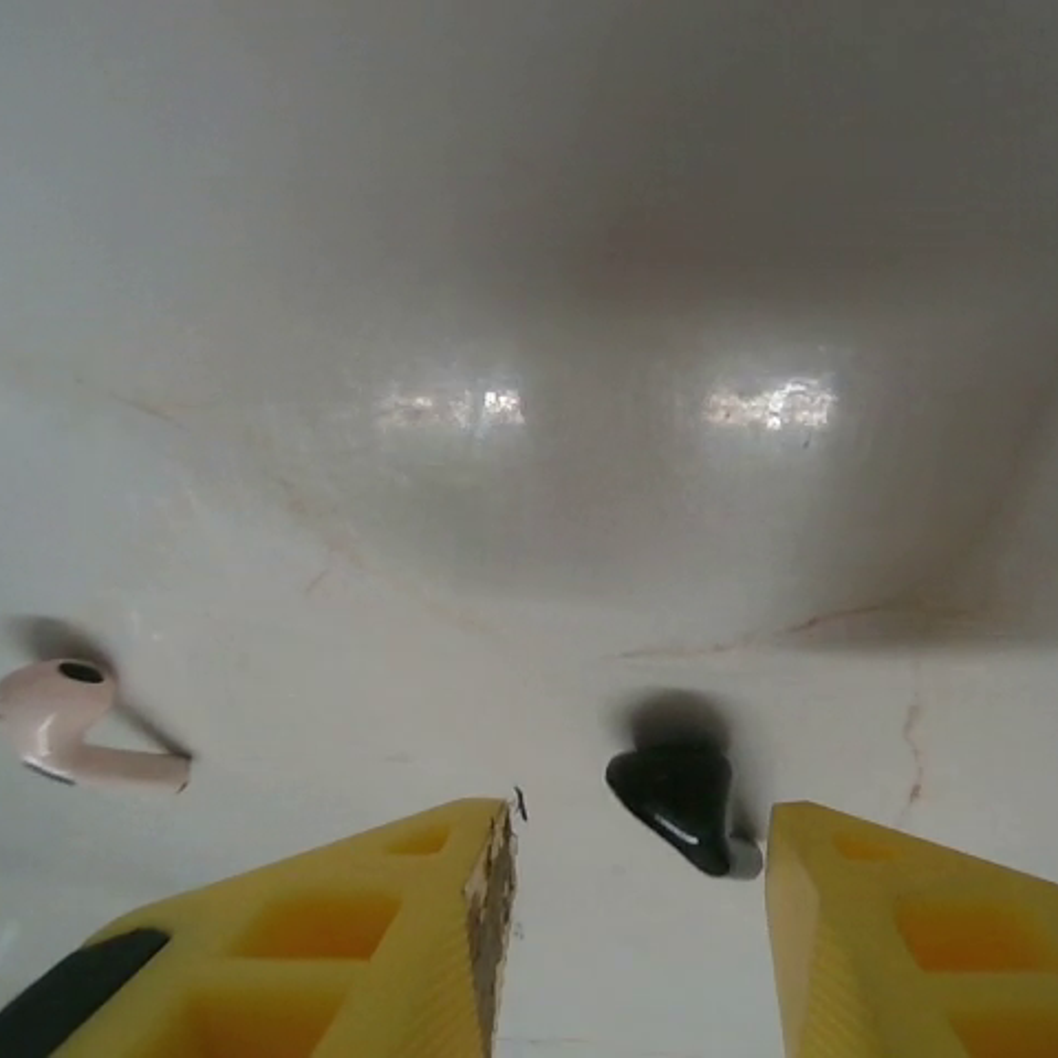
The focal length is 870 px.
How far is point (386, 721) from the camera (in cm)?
12.8
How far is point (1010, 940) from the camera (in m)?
0.068
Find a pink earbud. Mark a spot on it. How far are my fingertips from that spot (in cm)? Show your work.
Where the fingertips would meet: pixel (640, 838), depth ≈ 9.4 cm
Pink earbud: pixel (51, 704), depth ≈ 12.7 cm
Ahead = object depth - fingertip depth = 12.7 - 9.4 = 3.3 cm
Right of the fingertips ≈ -8.7 cm
Down from the fingertips ≈ -0.8 cm
Distance = √(ahead² + right² + down²) = √(3.3² + (-8.7)² + (-0.8)²) = 9.3 cm
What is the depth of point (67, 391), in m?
0.098
